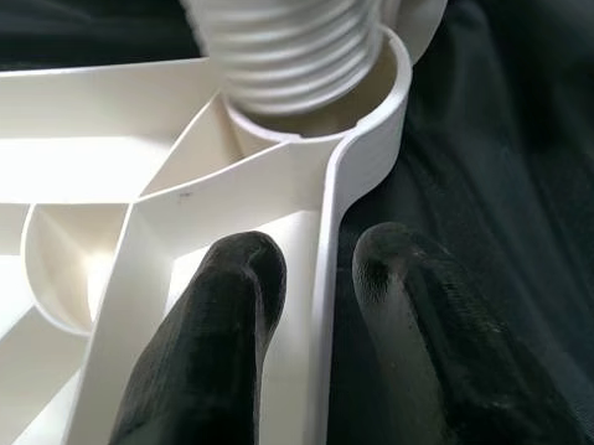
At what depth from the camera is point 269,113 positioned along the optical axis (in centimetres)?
14.1

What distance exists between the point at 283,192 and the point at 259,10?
0.186 feet

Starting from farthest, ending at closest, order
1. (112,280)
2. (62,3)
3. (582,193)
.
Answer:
(62,3)
(582,193)
(112,280)

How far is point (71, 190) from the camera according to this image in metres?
0.199

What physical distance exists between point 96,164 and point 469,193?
0.145 m

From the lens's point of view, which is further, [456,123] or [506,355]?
[456,123]

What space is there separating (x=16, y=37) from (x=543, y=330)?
0.271 meters

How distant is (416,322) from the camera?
0.069 metres

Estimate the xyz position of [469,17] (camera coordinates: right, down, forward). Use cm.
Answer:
(7.5, -9.0, 22.2)

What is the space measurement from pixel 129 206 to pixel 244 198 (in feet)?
0.116

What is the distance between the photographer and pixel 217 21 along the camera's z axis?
12.2 centimetres

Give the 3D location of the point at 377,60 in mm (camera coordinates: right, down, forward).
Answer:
(23, -46, 143)

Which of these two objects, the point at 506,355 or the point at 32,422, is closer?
the point at 506,355

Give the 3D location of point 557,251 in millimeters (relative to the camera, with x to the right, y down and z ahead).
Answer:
(83, 9, 164)

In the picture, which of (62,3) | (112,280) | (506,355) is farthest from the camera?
(62,3)

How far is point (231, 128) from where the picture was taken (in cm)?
17.1

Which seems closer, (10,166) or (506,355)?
(506,355)

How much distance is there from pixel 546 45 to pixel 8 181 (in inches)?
9.01

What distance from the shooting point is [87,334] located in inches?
5.70

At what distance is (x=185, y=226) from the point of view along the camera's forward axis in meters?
0.161

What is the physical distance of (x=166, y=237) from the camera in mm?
163

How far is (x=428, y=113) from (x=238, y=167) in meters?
0.089

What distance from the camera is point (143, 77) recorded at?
178 millimetres
